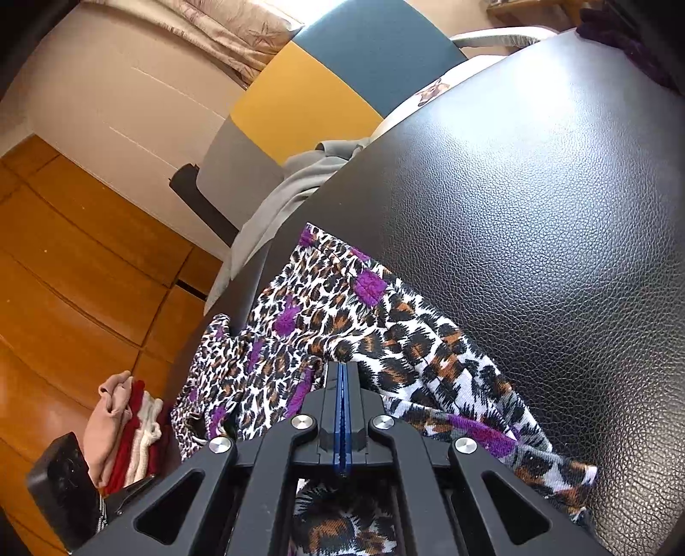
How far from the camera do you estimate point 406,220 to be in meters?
0.154

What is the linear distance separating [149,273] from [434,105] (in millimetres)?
1394

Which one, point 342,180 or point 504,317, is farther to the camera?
point 342,180

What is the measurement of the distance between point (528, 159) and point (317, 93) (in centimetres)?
78.6

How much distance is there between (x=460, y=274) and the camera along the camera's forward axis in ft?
0.340

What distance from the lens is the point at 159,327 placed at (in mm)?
1035

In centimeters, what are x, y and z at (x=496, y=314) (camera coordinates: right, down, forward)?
(5.6, 0.5, 8.3)

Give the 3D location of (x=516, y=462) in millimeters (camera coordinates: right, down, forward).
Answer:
(54, 50, 56)

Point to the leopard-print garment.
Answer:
(326, 317)

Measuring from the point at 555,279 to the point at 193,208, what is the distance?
50.92 inches

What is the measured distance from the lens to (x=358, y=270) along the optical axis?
166mm

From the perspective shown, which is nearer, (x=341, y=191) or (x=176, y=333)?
(x=341, y=191)

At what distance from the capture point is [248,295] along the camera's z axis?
0.351m

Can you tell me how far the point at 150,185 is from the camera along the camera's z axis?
1062mm

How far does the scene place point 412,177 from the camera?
17.6 cm

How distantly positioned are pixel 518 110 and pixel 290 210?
606mm

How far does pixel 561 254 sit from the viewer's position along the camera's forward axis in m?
0.069

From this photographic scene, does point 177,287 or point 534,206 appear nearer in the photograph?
point 534,206
